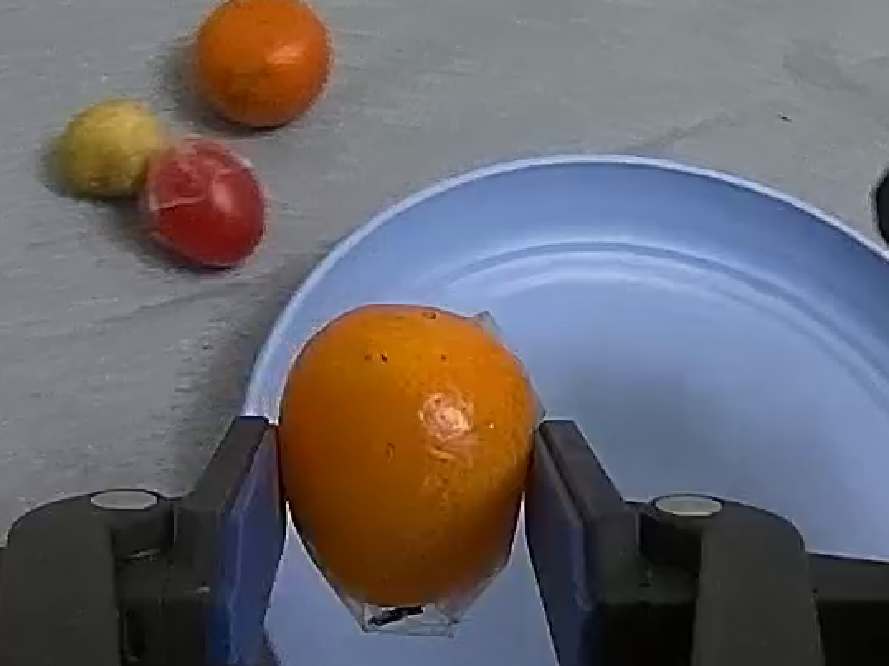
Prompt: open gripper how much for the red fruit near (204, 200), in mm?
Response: About 33mm

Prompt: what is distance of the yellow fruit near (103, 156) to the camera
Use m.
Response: About 0.313m

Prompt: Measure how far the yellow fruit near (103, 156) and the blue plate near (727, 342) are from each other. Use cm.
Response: About 17.0cm

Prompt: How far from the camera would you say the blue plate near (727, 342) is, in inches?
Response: About 12.3in

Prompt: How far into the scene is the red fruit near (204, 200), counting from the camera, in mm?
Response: About 302mm

